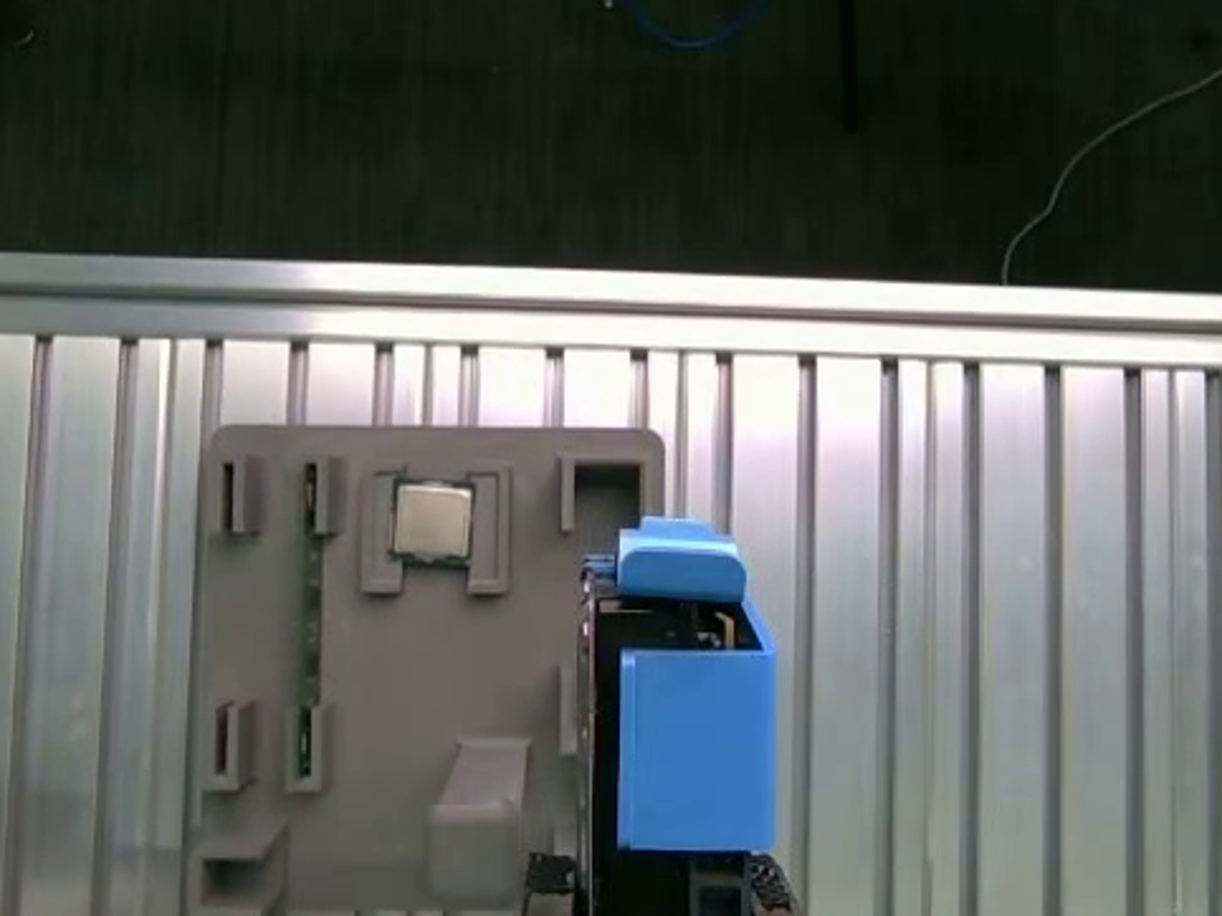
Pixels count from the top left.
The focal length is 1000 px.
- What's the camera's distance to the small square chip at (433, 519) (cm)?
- About 44.1 centimeters
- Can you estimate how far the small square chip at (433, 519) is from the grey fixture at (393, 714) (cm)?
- About 9.0 centimeters
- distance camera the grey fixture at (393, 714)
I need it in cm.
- About 44.8 centimeters
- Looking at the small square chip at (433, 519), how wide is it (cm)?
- About 3.3 centimeters
